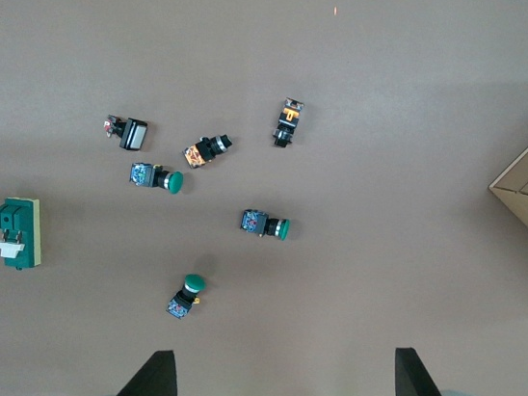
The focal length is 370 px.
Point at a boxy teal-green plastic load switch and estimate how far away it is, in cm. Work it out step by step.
Pixel: (20, 215)
Opposite edges: (20, 198), (20, 269)
Span in the image = 269 − 198 = 71 px
Real span ≈ 12.3 cm
Distance = focal length × real span / span in the image = 370 × 12.3 / 71 = 64.1 cm
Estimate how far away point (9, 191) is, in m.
0.652
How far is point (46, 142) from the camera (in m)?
0.635
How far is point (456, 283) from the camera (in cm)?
67.7
